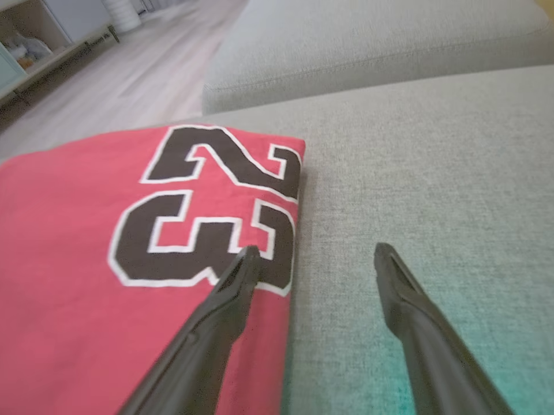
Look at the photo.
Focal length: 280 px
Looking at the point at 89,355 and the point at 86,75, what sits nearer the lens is the point at 89,355.
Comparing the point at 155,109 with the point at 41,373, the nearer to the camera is the point at 41,373.
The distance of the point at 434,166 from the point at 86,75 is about 101.6 inches.
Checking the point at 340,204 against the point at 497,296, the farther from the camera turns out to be the point at 340,204.
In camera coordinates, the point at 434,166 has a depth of 6.0 inches.
